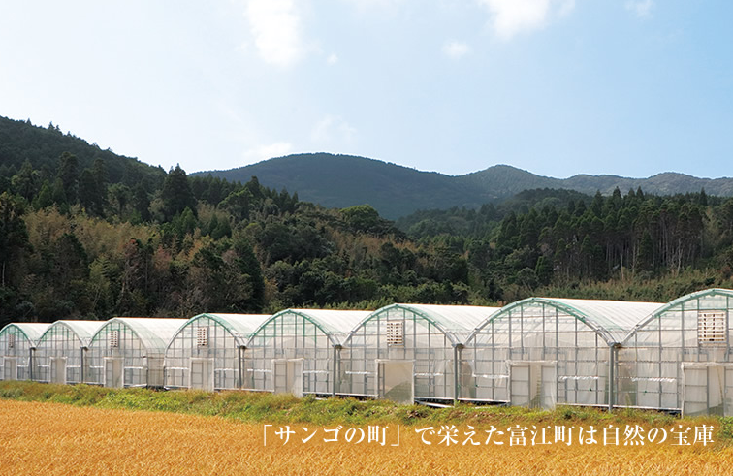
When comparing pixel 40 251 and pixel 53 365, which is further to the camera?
pixel 40 251

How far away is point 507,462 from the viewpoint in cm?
1630

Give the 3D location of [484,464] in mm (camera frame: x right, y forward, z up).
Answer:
(2262, 16110, -4358)

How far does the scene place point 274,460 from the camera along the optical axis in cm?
1751

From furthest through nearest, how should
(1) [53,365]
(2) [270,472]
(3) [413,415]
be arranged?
(1) [53,365] > (3) [413,415] > (2) [270,472]

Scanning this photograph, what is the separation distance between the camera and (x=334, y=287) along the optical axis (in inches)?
3024

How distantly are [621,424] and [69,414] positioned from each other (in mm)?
18173

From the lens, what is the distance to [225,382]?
1361 inches

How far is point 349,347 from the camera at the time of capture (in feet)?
101

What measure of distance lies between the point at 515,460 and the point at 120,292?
184 ft

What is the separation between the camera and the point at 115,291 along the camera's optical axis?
6744 centimetres

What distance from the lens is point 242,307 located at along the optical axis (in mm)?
70364

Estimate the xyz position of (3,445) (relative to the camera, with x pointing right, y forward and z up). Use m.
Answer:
(-9.17, 21.06, -5.24)

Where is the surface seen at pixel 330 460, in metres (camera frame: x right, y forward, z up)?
(-0.73, 16.88, -4.48)

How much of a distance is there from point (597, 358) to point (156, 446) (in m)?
12.8

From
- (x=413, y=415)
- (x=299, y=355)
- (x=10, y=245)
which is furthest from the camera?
(x=10, y=245)

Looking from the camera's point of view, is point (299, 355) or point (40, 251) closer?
point (299, 355)

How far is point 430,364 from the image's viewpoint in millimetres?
28547

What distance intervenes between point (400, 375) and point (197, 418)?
23.3 ft

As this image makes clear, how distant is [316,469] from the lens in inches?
630

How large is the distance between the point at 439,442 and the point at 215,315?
719 inches

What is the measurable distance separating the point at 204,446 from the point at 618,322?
13238 mm
